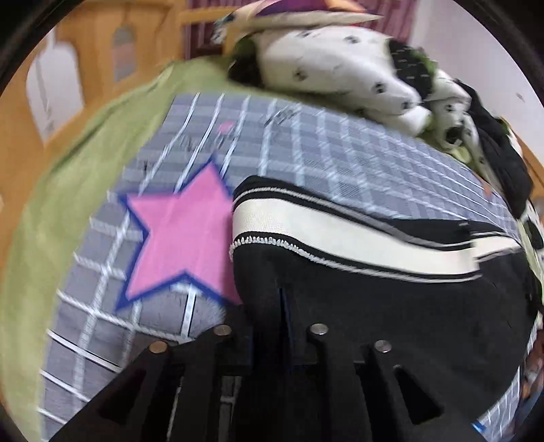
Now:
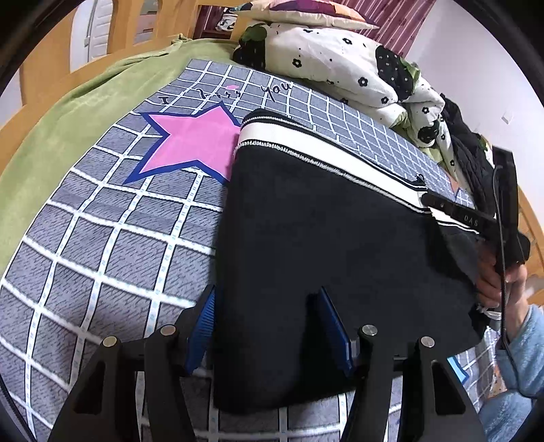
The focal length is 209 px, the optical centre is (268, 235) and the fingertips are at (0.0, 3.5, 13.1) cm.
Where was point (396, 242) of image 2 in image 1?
[434, 339]
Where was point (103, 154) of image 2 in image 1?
[86, 270]
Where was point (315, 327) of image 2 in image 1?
out of view
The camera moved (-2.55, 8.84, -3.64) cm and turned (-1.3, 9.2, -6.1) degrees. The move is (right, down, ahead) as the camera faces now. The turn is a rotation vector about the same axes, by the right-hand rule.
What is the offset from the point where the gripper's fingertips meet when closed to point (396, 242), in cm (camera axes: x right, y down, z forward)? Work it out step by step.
In image 1: (434, 339)
Lens distortion: too large to triangulate
Estimated depth ~ 17.9 cm
Right of the camera ~ 12.6 cm
Down from the camera ~ 0.6 cm
Offset = (right, down, depth) - fingertips = (12.6, 0.6, 17.9) - (0.0, 3.5, 13.1) = (12.6, -2.9, 4.8) cm
Would closing now pinch that exact spot? no
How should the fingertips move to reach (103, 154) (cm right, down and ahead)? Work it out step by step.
In image 1: (86, 270)
Lens distortion: too large to triangulate
Estimated depth ~ 14.3 cm
Right of the camera ~ -15.9 cm
Down from the camera ~ -7.8 cm
Offset = (right, down, depth) - fingertips = (-15.9, -7.8, 14.3) - (0.0, 3.5, 13.1) = (-15.9, -11.3, 1.2) cm
Would closing now pinch that exact spot? no
